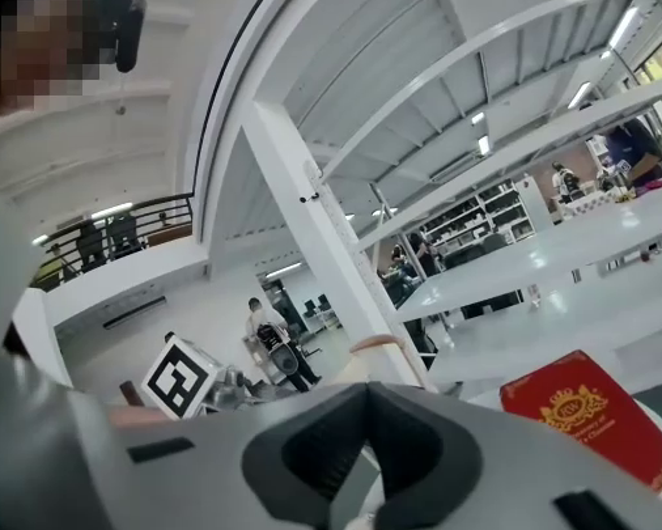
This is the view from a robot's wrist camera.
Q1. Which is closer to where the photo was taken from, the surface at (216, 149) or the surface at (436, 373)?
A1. The surface at (436, 373) is the nearer one.

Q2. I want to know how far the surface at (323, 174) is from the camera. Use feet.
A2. 3.3 feet from the camera.

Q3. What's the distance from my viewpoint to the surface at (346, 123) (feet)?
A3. Approximately 6.7 feet.

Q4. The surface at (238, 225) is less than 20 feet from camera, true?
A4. Yes.

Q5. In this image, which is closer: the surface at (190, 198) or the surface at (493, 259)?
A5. Looks like the surface at (493, 259).

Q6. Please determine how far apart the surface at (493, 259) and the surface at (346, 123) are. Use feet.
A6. I get 6.9 feet.

